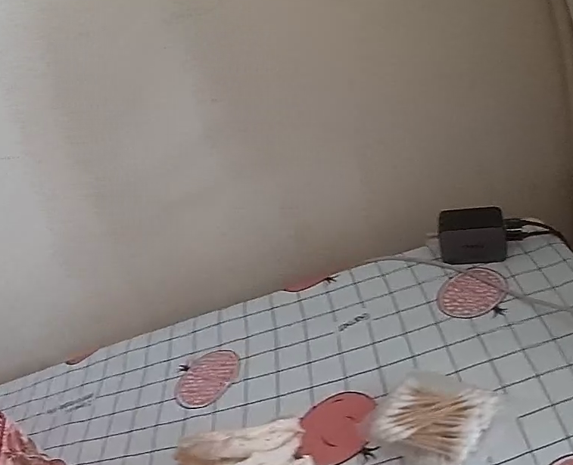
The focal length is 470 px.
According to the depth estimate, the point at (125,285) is 556 mm from the camera.
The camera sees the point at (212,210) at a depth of 520 mm.
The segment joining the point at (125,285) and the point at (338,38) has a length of 382 mm.
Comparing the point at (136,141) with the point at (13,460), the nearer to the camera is the point at (13,460).
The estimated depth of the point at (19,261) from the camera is 529 mm.
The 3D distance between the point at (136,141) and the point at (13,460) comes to 343 mm.
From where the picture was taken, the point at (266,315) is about 470 mm away.
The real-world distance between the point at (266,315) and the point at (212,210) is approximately 137 mm.
